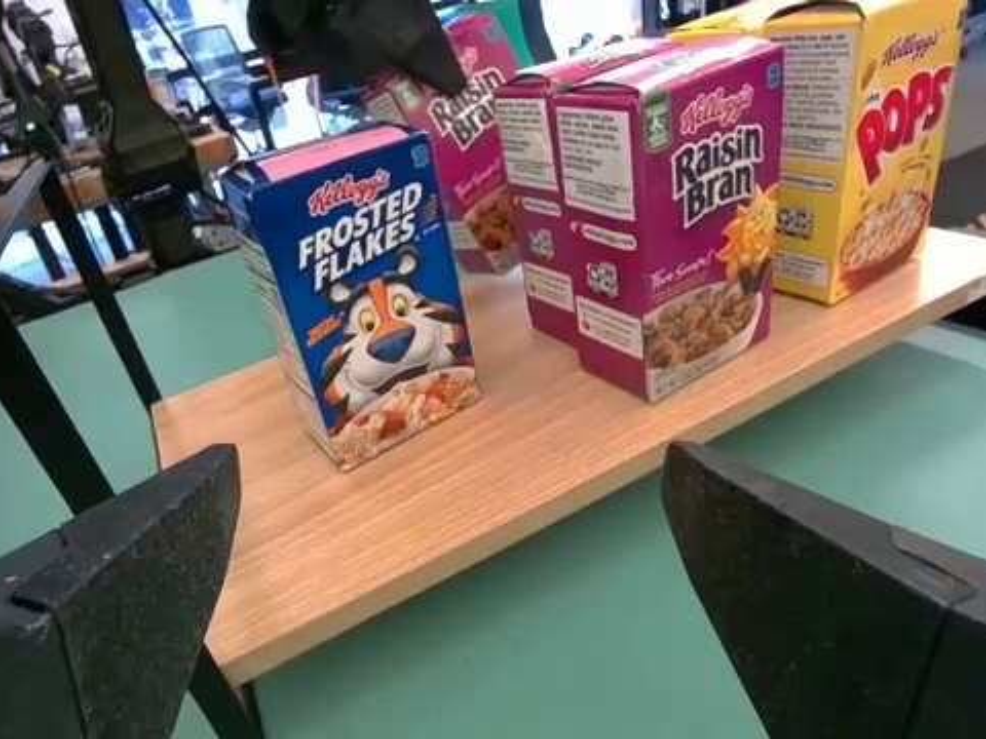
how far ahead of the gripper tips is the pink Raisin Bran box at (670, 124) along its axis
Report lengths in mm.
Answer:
137 mm
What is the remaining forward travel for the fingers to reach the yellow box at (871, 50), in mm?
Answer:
174 mm
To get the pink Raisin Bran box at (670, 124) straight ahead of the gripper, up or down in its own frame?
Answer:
Up
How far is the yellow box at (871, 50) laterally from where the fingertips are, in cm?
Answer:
Right 16.1 cm
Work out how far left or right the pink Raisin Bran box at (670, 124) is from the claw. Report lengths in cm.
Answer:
Right 7.6 cm
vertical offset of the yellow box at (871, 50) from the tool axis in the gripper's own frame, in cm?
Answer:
Up 8.0 cm
